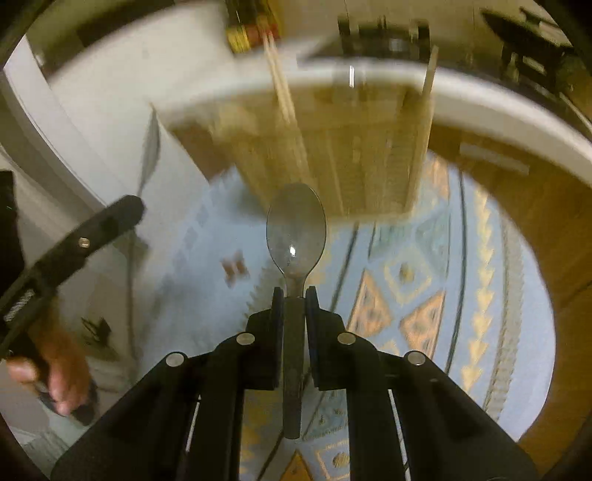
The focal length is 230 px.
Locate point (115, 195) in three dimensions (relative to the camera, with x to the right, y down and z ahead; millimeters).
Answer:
(-399, -102, 383)

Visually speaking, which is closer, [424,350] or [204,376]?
[204,376]

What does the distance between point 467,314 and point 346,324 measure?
12.8 cm

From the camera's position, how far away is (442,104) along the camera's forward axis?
8.46 inches

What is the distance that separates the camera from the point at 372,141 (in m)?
0.159

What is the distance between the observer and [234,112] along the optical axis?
0.205 meters

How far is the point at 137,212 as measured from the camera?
0.109m

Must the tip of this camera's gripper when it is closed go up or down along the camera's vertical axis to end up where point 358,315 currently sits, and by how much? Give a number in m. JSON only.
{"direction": "down", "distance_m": 0.036}

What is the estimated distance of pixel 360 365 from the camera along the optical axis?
0.205ft

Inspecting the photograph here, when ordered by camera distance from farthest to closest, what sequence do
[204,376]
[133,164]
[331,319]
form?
[133,164] → [331,319] → [204,376]

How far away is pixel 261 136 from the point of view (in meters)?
0.173

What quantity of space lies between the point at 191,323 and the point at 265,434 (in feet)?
0.525

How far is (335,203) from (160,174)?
0.476 meters

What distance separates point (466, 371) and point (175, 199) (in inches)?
26.79

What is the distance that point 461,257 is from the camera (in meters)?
0.199

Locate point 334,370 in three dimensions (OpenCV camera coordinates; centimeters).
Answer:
(1.3, 4.3, 6.5)

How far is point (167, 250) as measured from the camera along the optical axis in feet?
1.085

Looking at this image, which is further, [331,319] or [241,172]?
[241,172]

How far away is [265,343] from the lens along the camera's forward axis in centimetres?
7.6

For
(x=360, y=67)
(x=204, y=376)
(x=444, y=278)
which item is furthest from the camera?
(x=360, y=67)

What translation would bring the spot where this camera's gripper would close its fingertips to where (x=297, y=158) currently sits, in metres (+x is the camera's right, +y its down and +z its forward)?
(0.001, -0.108, 0.059)

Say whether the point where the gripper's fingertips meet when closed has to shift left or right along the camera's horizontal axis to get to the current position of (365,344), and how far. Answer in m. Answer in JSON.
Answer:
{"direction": "right", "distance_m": 0.024}

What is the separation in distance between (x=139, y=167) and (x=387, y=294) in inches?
21.84

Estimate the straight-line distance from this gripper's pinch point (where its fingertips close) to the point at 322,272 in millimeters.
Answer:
116

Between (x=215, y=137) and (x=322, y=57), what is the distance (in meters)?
0.328

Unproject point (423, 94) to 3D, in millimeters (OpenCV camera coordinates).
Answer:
(88, -100, 114)

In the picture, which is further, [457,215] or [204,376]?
[457,215]
